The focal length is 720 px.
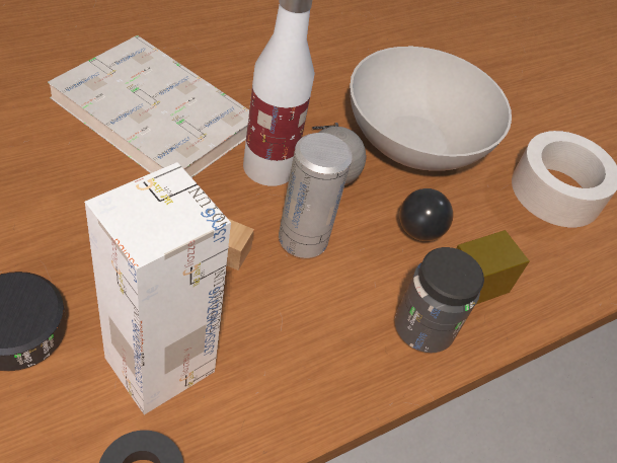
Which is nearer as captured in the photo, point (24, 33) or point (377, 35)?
point (24, 33)

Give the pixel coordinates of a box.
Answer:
[159,282]

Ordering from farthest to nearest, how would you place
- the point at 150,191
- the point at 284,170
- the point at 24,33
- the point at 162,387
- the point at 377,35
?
the point at 377,35, the point at 24,33, the point at 284,170, the point at 162,387, the point at 150,191

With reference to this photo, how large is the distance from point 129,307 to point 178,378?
4.96 inches

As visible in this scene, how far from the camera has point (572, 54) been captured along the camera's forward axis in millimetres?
1058

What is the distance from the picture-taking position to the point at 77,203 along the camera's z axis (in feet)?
2.429

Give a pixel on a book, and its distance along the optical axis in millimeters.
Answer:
(152, 107), 813 millimeters

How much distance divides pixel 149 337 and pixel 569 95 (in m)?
0.722

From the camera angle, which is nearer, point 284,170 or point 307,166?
point 307,166

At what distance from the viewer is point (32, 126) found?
2.623 feet

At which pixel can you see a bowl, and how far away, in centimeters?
(428, 107), 91.2 centimeters

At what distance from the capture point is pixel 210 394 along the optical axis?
62.9cm

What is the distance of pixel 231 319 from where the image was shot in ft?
2.232

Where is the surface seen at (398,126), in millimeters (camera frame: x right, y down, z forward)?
(112, -131, 889)

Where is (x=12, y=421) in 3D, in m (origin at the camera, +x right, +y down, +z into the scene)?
(-0.243, 0.156, 0.587)

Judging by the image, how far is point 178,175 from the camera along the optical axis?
1.641ft

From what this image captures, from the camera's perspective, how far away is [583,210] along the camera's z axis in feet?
2.642

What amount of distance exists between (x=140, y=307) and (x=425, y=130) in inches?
20.32

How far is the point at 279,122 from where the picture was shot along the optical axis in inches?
28.50

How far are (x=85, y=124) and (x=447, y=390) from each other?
49.1 cm
